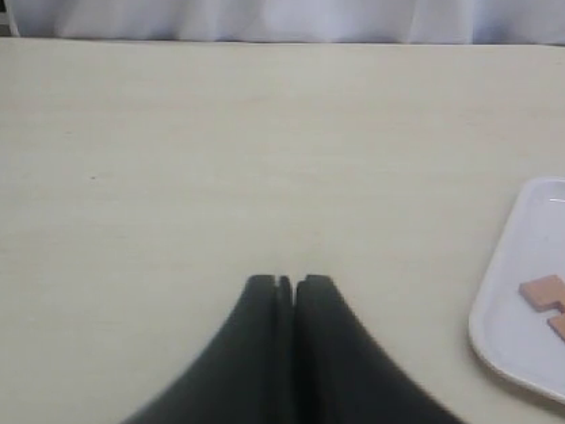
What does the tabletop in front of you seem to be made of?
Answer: Light-coloured wood
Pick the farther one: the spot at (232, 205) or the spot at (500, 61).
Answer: The spot at (500, 61)
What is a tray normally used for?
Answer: A tray is normally used for holding or carrying things.
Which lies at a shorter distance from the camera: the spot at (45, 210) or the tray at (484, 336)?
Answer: The tray at (484, 336)
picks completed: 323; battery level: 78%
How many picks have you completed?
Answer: I have completed 323 picks.
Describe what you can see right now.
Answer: A pale, mostly bare table has a white tray with pinkish-brown pieces at its right edge, whitish fabric behind it, and dark gripper fingers at the bottom.
